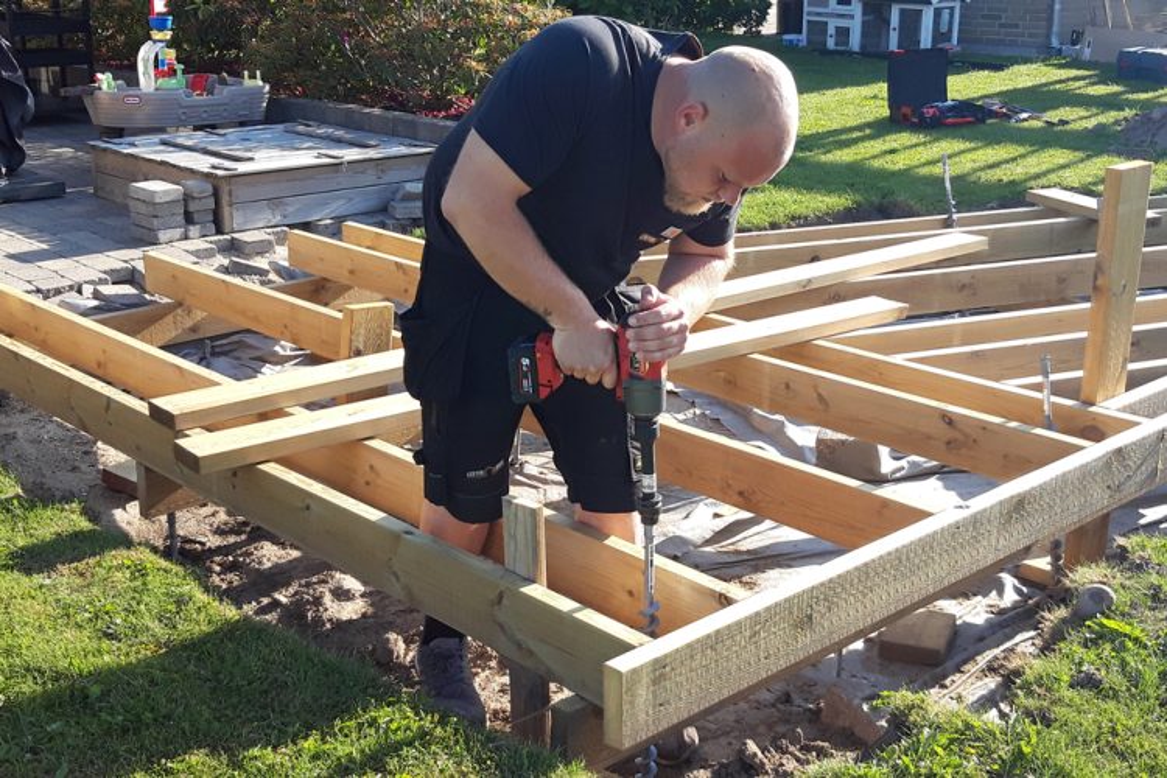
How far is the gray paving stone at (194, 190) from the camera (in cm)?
737.5
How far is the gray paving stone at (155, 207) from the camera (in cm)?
722.7
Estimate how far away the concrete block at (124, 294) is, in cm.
629.7
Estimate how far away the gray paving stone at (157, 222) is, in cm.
728.1
